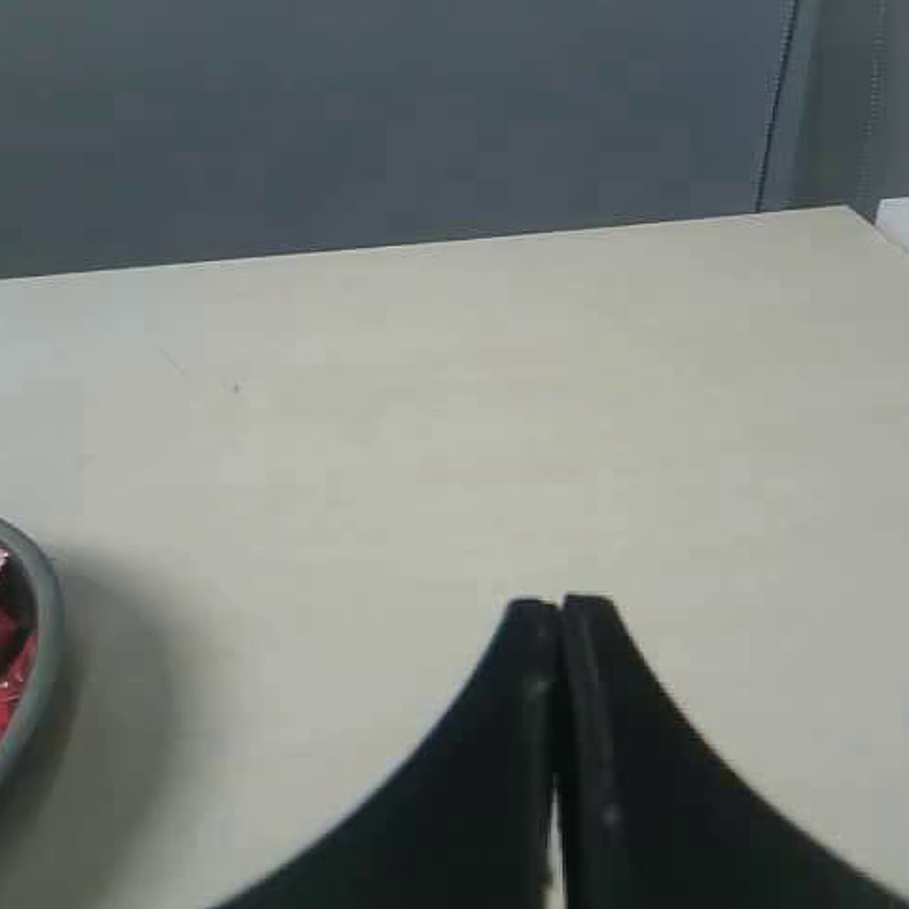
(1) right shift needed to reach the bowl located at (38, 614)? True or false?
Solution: false
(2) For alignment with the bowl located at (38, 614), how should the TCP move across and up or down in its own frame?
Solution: Move the gripper 17.7 centimeters left and 10.5 centimeters down.
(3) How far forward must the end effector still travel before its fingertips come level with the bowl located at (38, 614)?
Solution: Around 17.9 centimeters to go.
